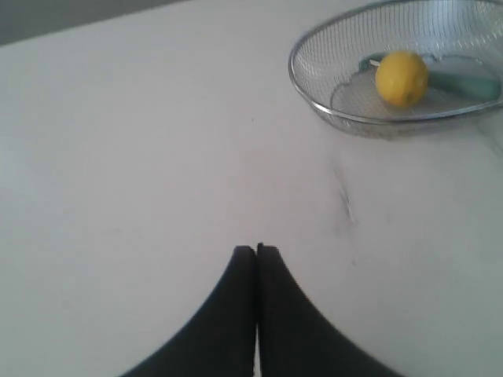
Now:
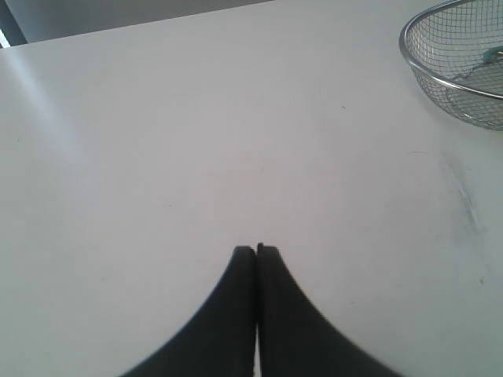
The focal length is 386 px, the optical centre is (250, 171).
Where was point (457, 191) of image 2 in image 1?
[339, 191]
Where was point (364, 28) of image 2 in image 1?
[264, 38]
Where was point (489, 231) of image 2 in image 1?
[360, 222]
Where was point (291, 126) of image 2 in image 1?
[209, 145]
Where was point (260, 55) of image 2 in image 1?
[175, 72]
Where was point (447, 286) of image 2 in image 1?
[331, 271]
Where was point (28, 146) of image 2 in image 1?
out of view
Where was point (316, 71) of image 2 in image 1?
[226, 86]
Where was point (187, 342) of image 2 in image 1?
on the gripper
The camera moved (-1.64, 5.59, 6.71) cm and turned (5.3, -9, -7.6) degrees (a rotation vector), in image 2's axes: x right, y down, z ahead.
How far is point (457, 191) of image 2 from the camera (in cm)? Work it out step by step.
Match in image 1: (339, 191)
Lens distortion: small
Corrected for the turn = (339, 191) rotated by (-5.3, 9, 7.6) degrees = (401, 246)
Parallax in x = 401 - 457 = -56 px
Pixels from centre = 401 - 250 = 151 px
Depth = (focal length * move right - pixels from centre * move ahead) / parallax = (386 * (-1.64) - 151 * 6.71) / (-56) = (-633.04 - 1013.21) / (-56) = -1646.25 / (-56) = 29.4 cm
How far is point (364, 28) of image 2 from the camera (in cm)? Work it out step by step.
Match in image 1: (264, 38)
Lens distortion: small
Corrected for the turn = (264, 38) rotated by (-5.3, 9, 7.6) degrees = (339, 81)
Parallax in y = 81 - 28 = 53 px
Pixels from centre = 81 - 171 = -90 px
Depth = (focal length * move down - pixels from centre * move ahead) / parallax = (386 * 5.59 - (-90) * 6.71) / 53 = (2157.74 - (-603.9)) / 53 = 2761.64 / 53 = 52.1 cm
